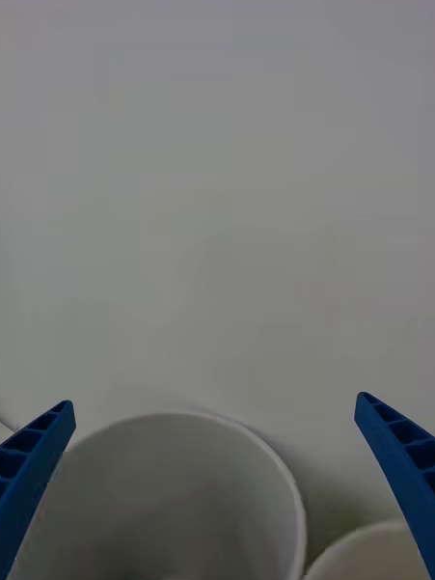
In camera coordinates, pixel (362, 483) has a depth of 30cm.
In this image, the depth of pixel (65, 563) is roughly 29cm.
From the viewpoint of this photo, pixel (136, 141) is 31cm away.
In camera coordinates, pixel (224, 405) has a depth of 35cm.
Between pixel (407, 307) and pixel (83, 537), the greater distance from the camera belongs to pixel (83, 537).
Pixel (241, 136) has a depth from the camera of 26cm.
As the crow flies, pixel (65, 563) to pixel (407, 307) is 32cm.
Pixel (241, 136) and pixel (362, 483) sit about 28cm from each other.
